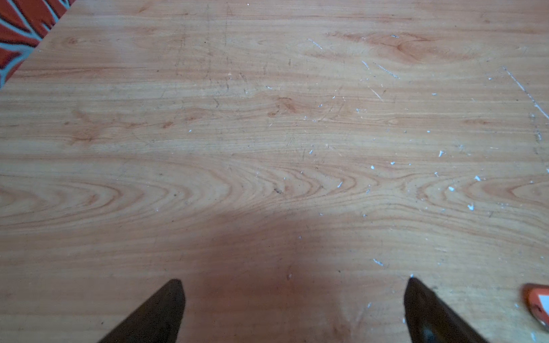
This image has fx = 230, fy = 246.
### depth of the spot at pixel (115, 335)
The depth is 7 cm.

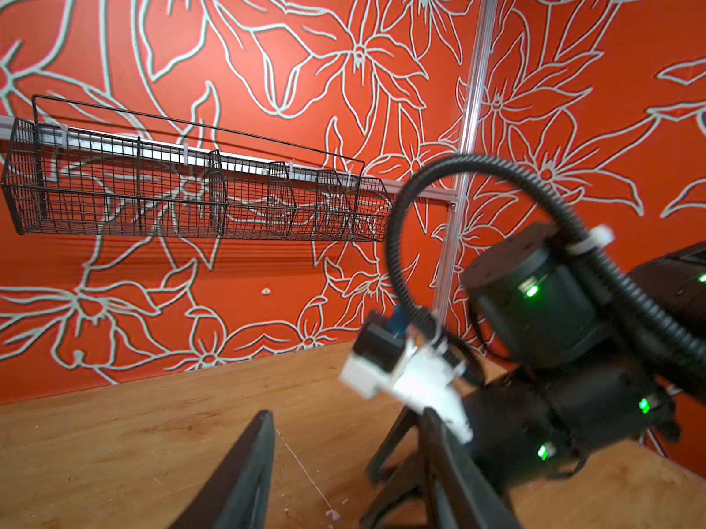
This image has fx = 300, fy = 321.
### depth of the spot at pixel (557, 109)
The depth is 72 cm.

